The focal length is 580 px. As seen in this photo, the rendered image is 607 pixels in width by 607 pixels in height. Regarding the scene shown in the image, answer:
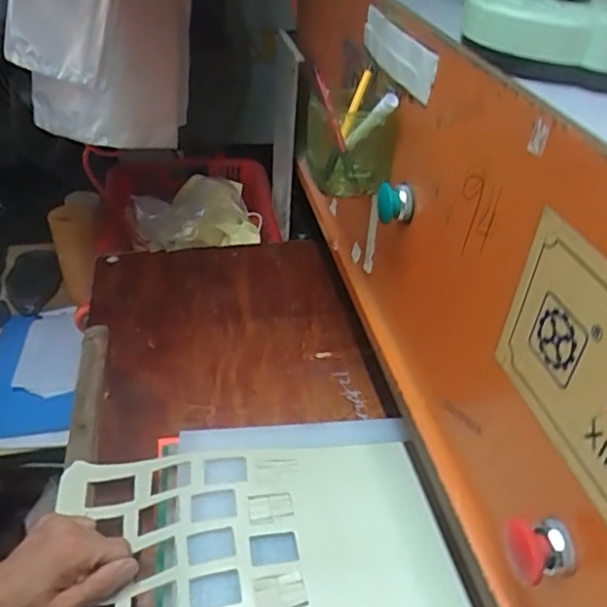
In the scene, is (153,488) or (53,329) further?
(53,329)

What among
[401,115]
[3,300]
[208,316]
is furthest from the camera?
[3,300]

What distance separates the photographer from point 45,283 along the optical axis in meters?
1.287

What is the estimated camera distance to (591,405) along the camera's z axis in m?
0.316

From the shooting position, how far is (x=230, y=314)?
2.848 feet

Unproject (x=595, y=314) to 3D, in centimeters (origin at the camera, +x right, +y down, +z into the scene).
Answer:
(15.5, 0.6, 30.7)

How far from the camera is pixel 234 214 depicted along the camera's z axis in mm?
1268

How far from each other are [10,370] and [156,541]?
0.639 m

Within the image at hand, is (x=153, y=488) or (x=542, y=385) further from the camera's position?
(x=153, y=488)

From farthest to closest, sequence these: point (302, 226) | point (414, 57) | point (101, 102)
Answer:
point (302, 226) > point (101, 102) > point (414, 57)

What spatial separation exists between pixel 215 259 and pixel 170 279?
93 mm

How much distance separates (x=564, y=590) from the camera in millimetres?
374

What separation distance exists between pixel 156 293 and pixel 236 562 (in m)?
0.503

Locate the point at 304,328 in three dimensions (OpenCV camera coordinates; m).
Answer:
(0.002, 0.036, 0.846)

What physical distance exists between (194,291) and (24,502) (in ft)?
2.622

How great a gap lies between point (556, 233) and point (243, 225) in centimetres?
94.1

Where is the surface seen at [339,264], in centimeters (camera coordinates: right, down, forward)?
(4.8, -5.2, 76.4)

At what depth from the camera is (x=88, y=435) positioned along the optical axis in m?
0.658

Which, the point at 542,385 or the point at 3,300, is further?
the point at 3,300

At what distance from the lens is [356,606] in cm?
49.1

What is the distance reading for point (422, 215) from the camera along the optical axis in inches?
20.64

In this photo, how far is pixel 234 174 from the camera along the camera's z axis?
1.376 m
